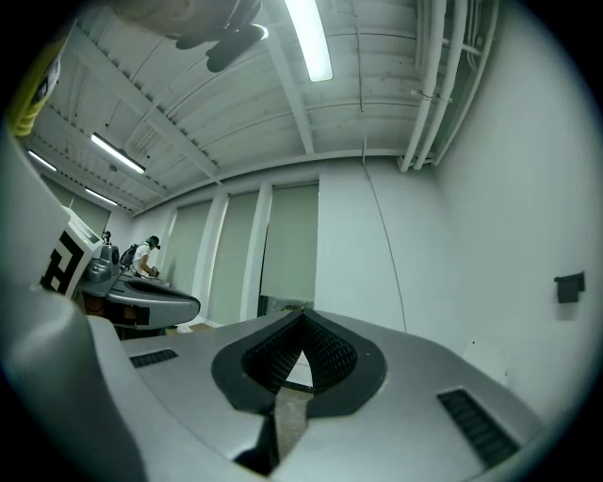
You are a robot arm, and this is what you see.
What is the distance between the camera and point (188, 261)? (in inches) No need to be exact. 83in
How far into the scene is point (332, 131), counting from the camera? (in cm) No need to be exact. 146cm
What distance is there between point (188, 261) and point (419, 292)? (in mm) 3264mm
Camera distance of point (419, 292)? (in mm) 1072mm
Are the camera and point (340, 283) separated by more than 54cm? Yes
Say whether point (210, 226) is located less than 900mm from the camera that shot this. No
